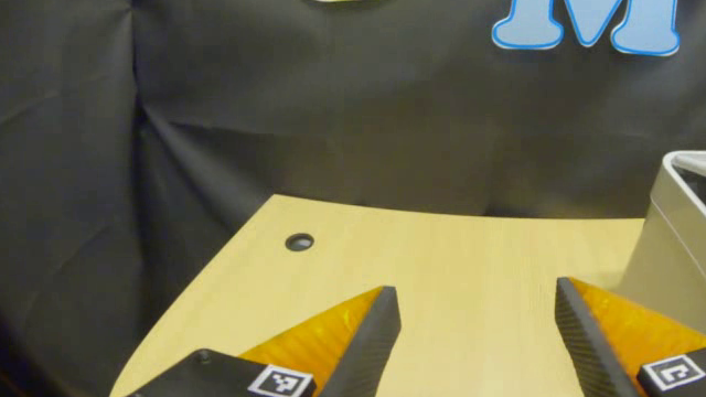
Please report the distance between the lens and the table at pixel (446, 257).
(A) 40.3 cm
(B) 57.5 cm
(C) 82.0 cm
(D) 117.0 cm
B
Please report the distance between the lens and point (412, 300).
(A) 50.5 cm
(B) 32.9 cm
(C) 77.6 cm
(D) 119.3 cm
A
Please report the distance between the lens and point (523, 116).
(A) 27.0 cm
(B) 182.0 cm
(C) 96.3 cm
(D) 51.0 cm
D
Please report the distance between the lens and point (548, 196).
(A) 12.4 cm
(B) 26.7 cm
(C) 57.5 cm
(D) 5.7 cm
C
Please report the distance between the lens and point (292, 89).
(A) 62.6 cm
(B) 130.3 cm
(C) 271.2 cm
A
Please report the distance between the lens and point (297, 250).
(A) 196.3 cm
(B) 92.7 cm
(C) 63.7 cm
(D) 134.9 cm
C
